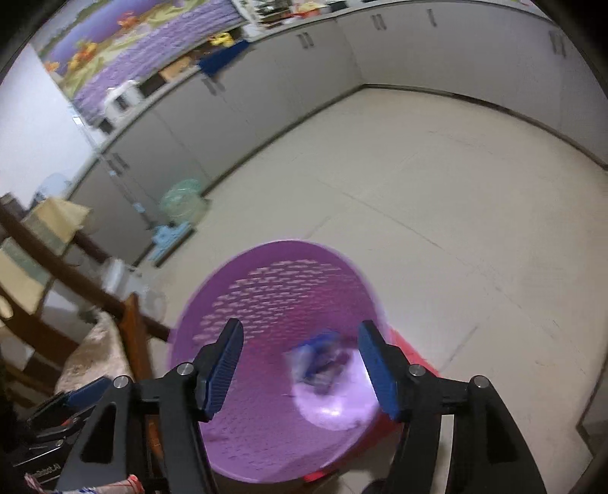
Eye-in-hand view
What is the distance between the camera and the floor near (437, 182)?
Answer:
70.8 cm
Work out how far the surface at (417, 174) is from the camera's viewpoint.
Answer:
76.9 cm
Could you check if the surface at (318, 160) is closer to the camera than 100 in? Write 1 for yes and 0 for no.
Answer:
1
